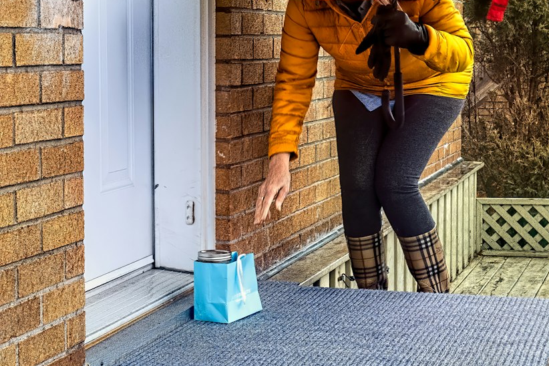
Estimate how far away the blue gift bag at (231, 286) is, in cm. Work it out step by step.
Edges: (227, 252), (227, 322)
Real size ~ 21.4 cm
Apparent size = 322 - 252 = 70 px
Focal length ~ 1000 px
Depth = focal length * real size / apparent size = 1000 * 21.4 / 70 = 305.7 cm
